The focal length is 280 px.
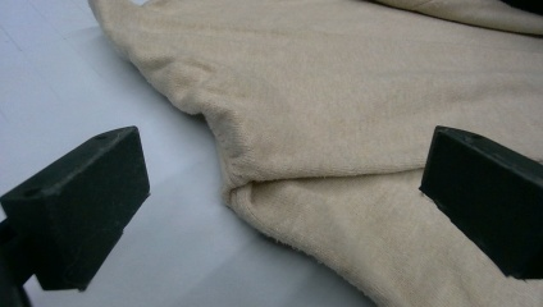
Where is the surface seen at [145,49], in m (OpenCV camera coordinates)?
(-0.082, -0.068, 0.179)

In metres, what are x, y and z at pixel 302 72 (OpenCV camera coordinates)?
(0.024, -0.062, 0.212)

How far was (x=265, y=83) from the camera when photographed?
18.9cm

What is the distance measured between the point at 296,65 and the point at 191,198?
5.19 inches

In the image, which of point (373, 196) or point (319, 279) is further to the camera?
point (373, 196)

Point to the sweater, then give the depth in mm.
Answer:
[359, 96], 198 mm

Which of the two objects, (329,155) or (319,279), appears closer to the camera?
(319,279)

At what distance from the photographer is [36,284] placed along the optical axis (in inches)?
3.72

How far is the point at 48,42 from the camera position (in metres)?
0.217

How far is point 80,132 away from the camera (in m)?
0.164

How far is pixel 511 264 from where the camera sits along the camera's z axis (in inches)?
2.42

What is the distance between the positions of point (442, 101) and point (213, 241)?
190mm

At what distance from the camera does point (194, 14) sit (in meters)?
0.257

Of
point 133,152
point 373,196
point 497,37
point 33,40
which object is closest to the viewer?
point 133,152

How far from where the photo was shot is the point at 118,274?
11.9cm

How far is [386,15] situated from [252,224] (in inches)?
11.40

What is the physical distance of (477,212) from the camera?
6.9cm

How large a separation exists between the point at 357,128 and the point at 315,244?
0.090 metres
